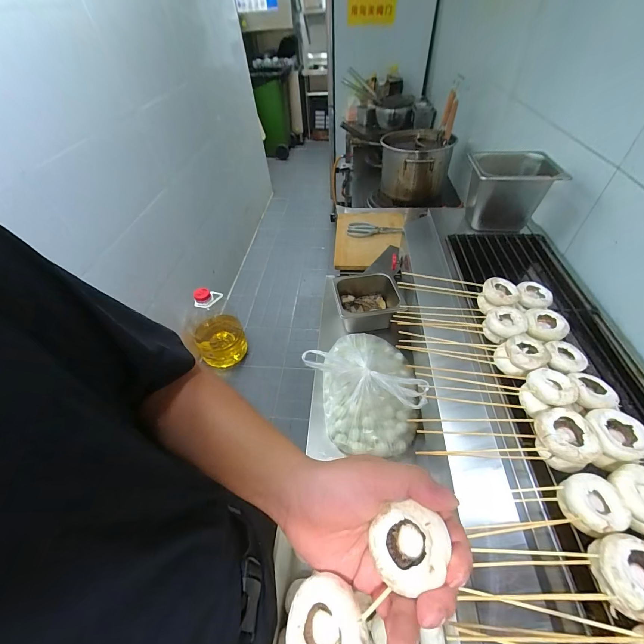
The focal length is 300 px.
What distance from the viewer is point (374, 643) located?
1.296 feet

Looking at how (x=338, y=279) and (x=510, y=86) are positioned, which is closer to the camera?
(x=338, y=279)

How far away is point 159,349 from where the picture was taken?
0.291m

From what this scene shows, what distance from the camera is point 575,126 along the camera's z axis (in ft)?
4.275

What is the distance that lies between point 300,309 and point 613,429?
5.525 feet

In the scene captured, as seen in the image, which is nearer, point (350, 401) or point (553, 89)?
point (350, 401)

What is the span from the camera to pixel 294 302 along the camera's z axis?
2003 millimetres

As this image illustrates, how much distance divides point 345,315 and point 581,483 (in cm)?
51.0

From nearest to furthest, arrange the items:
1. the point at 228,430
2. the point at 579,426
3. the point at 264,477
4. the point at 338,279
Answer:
the point at 264,477
the point at 228,430
the point at 579,426
the point at 338,279

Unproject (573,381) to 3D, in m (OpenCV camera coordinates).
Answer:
(0.313, 0.074, 0.370)

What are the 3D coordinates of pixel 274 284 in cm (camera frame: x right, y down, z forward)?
(-35.0, -27.6, 220.5)

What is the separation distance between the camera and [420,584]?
0.581 ft

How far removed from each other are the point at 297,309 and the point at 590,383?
1.660 metres

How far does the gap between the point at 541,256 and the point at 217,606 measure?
815mm

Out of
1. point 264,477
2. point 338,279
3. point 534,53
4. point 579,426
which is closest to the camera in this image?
point 264,477

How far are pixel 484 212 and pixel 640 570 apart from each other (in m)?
0.610

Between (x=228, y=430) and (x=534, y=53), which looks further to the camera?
(x=534, y=53)

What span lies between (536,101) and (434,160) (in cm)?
53.8

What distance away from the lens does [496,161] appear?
2.212ft

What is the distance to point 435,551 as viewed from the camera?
181mm

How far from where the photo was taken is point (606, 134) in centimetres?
131.9

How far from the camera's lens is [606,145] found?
1.356 metres

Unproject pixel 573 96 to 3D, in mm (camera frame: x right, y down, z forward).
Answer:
(1009, -904, 1191)
